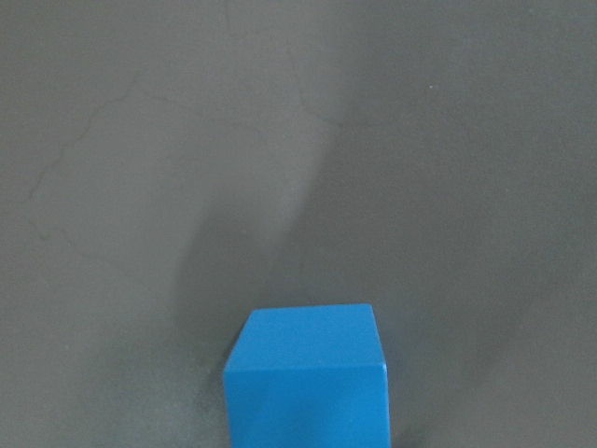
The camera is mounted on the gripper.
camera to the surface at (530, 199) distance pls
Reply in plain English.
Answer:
The depth is 16.3 cm.
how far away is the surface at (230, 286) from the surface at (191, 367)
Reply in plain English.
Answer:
Close to 4.1 cm.
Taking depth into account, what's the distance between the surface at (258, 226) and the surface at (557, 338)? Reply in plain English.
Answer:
That's roughly 12.7 cm.
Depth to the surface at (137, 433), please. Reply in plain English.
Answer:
19.0 cm, roughly.
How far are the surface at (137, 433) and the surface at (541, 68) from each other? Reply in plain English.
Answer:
About 22.1 cm, straight-line.
